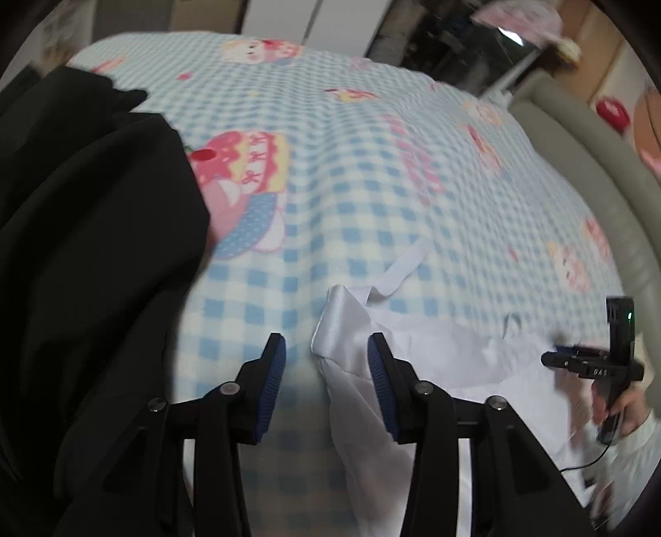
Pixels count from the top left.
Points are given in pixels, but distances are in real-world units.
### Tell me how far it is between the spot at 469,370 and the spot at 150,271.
24.6 cm.

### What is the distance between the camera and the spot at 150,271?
12.3 cm.

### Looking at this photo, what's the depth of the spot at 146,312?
11.6 cm.

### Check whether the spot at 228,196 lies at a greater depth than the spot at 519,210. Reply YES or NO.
NO.

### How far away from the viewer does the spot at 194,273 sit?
16.2 cm.

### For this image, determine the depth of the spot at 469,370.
18.0 cm.

